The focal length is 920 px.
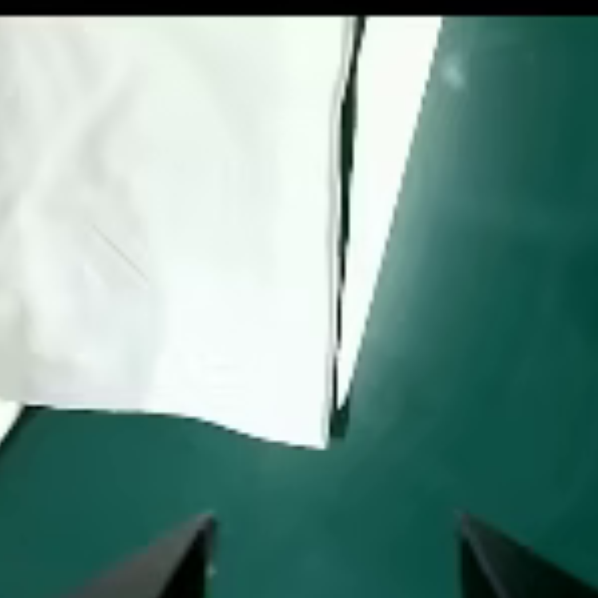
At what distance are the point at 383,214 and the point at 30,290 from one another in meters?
0.159

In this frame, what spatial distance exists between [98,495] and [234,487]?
69mm

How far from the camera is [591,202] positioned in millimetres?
298

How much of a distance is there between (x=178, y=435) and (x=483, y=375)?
12.9 centimetres

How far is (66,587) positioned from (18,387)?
97 millimetres

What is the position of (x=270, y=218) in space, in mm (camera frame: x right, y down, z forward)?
(-10, -29, 341)

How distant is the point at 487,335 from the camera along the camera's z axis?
12.50 inches

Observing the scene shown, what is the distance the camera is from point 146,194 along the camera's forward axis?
1.178 feet

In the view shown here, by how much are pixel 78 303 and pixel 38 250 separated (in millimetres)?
27

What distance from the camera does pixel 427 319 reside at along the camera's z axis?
32.5 centimetres

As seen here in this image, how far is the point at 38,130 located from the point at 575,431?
235mm

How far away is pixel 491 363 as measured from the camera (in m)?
0.318

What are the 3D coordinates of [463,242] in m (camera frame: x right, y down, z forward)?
(0.055, -0.019, 0.315)

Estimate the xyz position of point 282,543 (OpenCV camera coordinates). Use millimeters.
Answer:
(-6, 99, 364)

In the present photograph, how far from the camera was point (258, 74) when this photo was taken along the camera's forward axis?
1.091 ft

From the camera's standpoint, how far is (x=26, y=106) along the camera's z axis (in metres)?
0.373

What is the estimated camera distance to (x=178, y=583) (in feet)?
0.455

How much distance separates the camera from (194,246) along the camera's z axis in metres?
0.355
